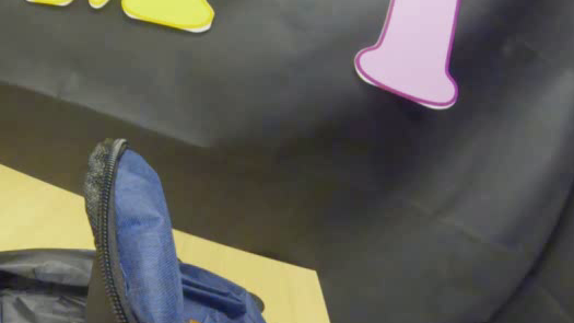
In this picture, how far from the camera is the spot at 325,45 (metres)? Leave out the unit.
0.489

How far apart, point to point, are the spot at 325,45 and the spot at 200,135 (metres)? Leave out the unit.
0.236

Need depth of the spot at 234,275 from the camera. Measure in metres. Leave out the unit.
0.534

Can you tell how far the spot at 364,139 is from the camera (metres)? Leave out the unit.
0.527

